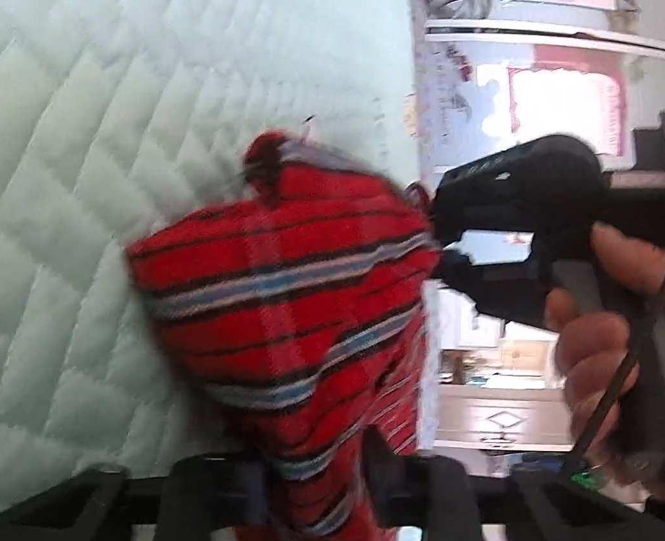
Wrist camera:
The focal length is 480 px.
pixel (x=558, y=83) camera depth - 196.4 cm.
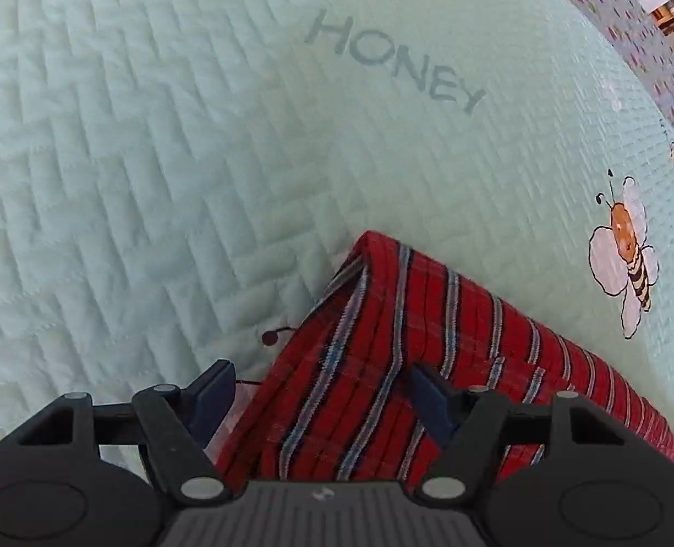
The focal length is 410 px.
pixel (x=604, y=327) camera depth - 27.3 cm.
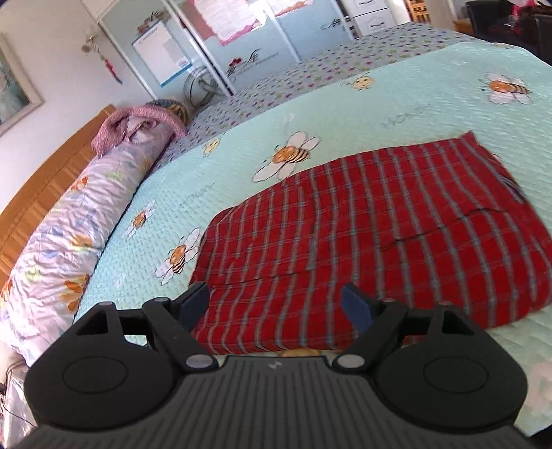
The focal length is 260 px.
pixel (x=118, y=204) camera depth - 85.1 cm.
